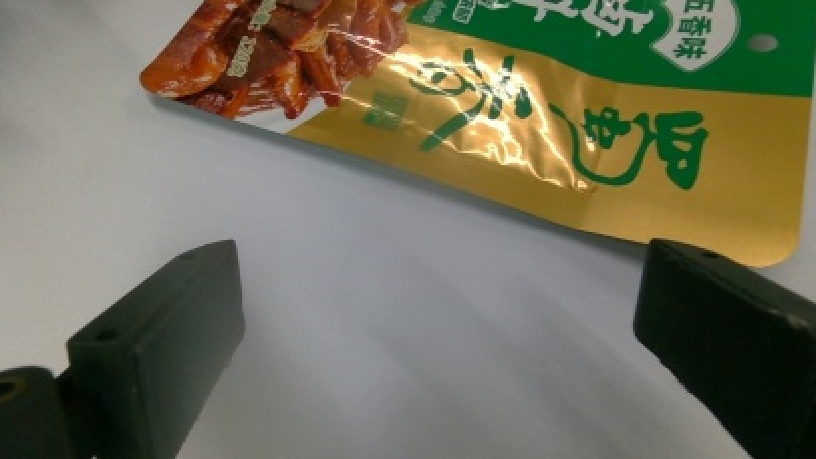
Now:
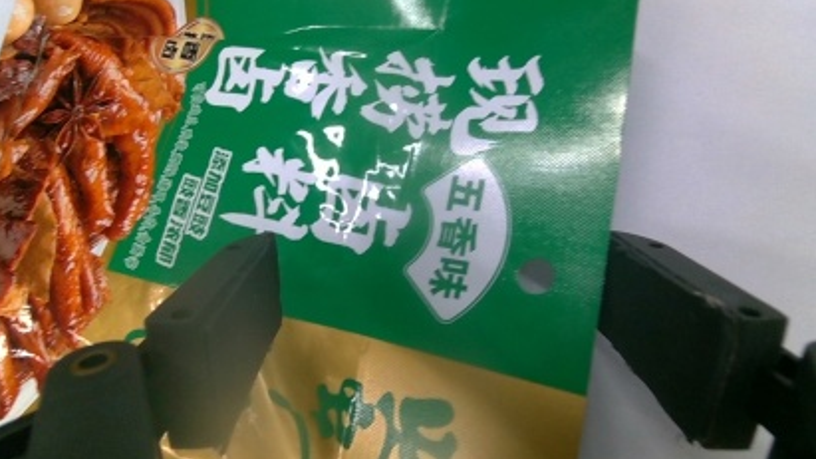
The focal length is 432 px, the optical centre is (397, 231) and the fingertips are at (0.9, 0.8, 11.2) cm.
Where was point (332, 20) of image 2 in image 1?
out of view
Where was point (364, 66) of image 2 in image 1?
out of view
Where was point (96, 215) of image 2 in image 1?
out of view
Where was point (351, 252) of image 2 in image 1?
[607, 34]
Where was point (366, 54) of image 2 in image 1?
out of view
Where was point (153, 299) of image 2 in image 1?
[450, 41]
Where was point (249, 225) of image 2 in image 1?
[531, 4]
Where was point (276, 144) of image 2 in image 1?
out of view
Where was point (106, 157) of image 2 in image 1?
out of view
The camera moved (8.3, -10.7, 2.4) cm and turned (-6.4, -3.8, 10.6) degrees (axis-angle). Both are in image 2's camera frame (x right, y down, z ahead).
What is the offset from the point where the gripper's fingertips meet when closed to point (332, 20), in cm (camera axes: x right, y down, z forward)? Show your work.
Same point in image 1: out of view, so can't triangulate
Depth ≈ 13.5 cm
Right of the camera = (x - centre x) × depth / focal length = (332 - 397) × 13.5 / 432 = -2.0 cm
Down from the camera = (y - centre y) × depth / focal length = (20 - 231) × 13.5 / 432 = -6.6 cm
From the fingertips = (right, down, depth) - fingertips = (-2.0, -6.6, 13.5) - (0.9, 0.8, 11.2) = (-2.9, -7.4, 2.3) cm
Between the fingers? no
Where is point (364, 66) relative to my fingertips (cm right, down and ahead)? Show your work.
Same point in image 1: out of view, so can't triangulate
Depth ≈ 12.5 cm
Right of the camera = (x - centre x) × depth / focal length = (364 - 397) × 12.5 / 432 = -1.0 cm
Down from the camera = (y - centre y) × depth / focal length = (66 - 231) × 12.5 / 432 = -4.8 cm
From the fingertips = (right, down, depth) - fingertips = (-1.0, -4.8, 12.5) - (0.9, 0.8, 11.2) = (-1.9, -5.6, 1.3) cm
Between the fingers? no
